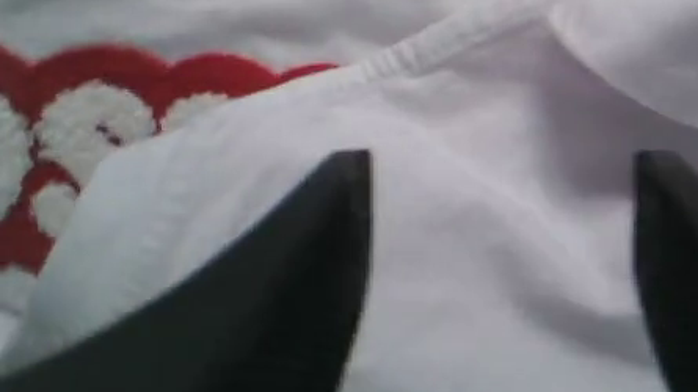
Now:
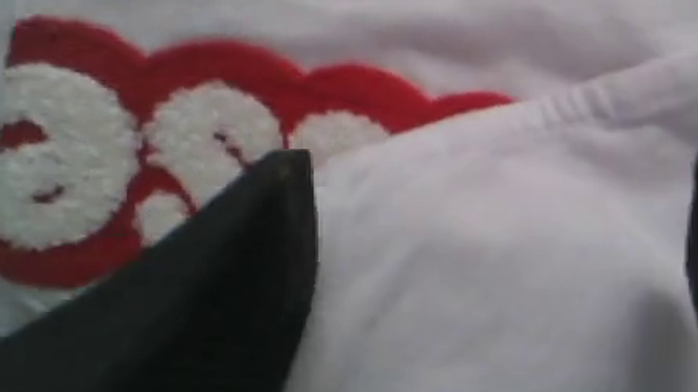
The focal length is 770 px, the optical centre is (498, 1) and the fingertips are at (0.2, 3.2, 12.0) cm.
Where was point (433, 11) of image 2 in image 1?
[272, 2]
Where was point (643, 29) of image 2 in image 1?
out of view
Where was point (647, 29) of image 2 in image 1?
out of view
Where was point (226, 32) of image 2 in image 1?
[100, 37]
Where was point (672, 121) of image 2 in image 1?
[456, 64]
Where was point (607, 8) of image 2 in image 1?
out of view
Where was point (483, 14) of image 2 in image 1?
[312, 0]
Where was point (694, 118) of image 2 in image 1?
[471, 59]
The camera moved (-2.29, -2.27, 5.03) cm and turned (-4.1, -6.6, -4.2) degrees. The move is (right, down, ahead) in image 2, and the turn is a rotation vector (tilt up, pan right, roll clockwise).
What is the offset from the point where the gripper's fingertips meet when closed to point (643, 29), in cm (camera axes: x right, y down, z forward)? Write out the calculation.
In image 1: out of view, so can't triangulate
Depth ≈ 16.2 cm
Right of the camera = (x - centre x) · depth / focal length = (643 - 498) · 16.2 / 770 = 3.1 cm
Down from the camera = (y - centre y) · depth / focal length = (29 - 1) · 16.2 / 770 = 0.6 cm
From the fingertips = (right, down, depth) - fingertips = (3.1, 0.6, 16.2) - (0.2, 3.2, 12.0) = (2.9, -2.6, 4.2) cm
Between the fingers? no
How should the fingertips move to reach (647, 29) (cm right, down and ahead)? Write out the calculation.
In image 1: out of view, so can't triangulate
Depth ≈ 16.2 cm
Right of the camera = (x - centre x) · depth / focal length = (647 - 498) · 16.2 / 770 = 3.1 cm
Down from the camera = (y - centre y) · depth / focal length = (29 - 1) · 16.2 / 770 = 0.6 cm
From the fingertips = (right, down, depth) - fingertips = (3.1, 0.6, 16.2) - (0.2, 3.2, 12.0) = (2.9, -2.6, 4.2) cm
Between the fingers? no
